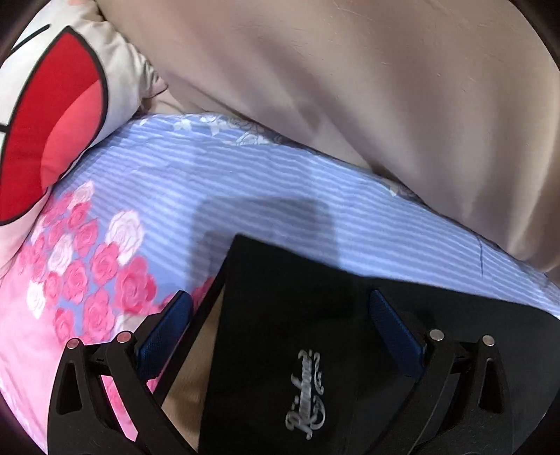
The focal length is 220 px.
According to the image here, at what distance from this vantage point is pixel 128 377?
0.134 feet

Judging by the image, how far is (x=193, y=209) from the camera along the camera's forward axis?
4.55 inches

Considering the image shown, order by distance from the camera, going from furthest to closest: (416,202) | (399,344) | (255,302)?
1. (416,202)
2. (255,302)
3. (399,344)

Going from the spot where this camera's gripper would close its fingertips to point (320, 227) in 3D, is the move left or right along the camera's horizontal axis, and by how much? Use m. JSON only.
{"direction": "right", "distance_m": 0.023}

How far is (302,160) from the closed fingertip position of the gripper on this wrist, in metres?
0.08

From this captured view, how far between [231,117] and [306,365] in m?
0.18

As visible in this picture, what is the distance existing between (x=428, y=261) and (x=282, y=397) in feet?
0.35

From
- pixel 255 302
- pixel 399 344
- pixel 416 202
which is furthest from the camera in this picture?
pixel 416 202

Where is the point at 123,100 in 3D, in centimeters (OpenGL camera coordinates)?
(-15.4, 12.9, -14.0)

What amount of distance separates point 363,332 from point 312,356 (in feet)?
0.09

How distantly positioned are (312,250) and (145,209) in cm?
10.3

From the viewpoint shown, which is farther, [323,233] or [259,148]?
[259,148]

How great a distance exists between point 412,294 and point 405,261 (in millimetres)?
19

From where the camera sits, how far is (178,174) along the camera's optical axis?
12.7 cm

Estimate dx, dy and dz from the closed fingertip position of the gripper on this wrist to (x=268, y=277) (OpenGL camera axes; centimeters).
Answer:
(-0.5, 1.2, 3.1)

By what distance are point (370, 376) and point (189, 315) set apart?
94mm

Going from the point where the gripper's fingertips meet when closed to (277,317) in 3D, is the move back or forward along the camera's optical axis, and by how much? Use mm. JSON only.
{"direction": "back", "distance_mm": 40}

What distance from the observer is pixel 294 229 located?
0.367 ft

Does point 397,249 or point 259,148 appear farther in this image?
point 259,148

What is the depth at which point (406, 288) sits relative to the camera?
0.10m

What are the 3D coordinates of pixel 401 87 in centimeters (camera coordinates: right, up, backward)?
(6.5, 7.5, -8.0)

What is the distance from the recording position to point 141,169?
13.0cm

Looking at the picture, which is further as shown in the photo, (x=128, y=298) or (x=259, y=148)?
(x=259, y=148)

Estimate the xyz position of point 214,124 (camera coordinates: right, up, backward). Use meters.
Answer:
(-0.052, 0.085, -0.151)

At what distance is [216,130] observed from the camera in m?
0.15

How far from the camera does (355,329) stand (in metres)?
0.09

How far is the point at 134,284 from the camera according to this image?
0.303ft
